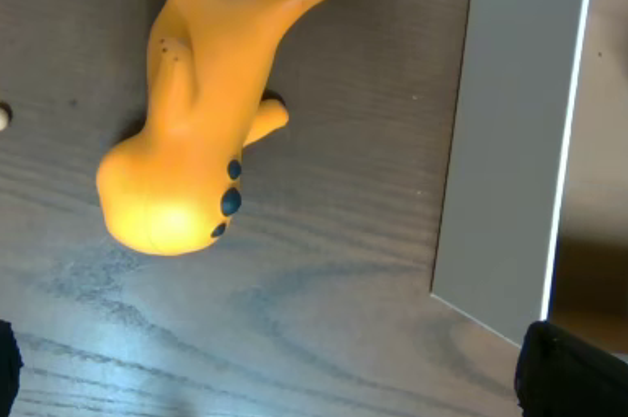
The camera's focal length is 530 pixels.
<question>Please check if the fingers are aligned to the eye at (232, 196) within 0.8 inches.</question>
<answer>No.</answer>
<question>Please check if the fingers are aligned to the orange animal toy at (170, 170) within 1 inch.</question>
<answer>No.</answer>
<question>how far forward along the tool axis is the orange animal toy relative to the finger tips
Roughly is fine. Use a full sentence.</question>
<answer>The forward distance from the fingertips along the gripper's pointing direction to the orange animal toy is 5 inches.</answer>
<question>Does the TCP fall short of the eye at (232, 196) after 3 inches along its heading?</question>
<answer>Yes.</answer>
